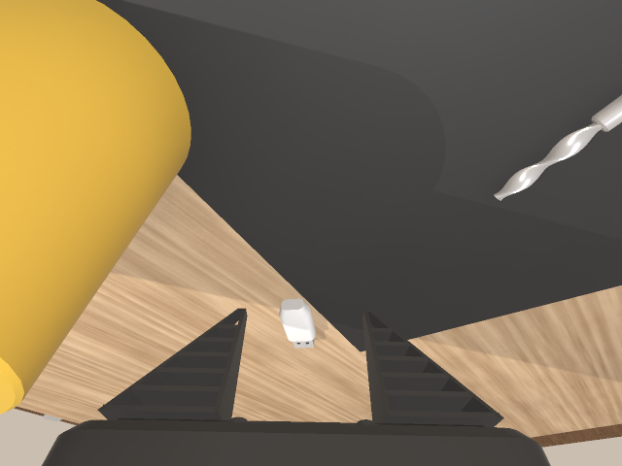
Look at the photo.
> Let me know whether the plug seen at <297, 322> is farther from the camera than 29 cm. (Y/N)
N.
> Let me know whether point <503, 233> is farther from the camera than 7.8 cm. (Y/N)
Y.
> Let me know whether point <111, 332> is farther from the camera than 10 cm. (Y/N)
Y.
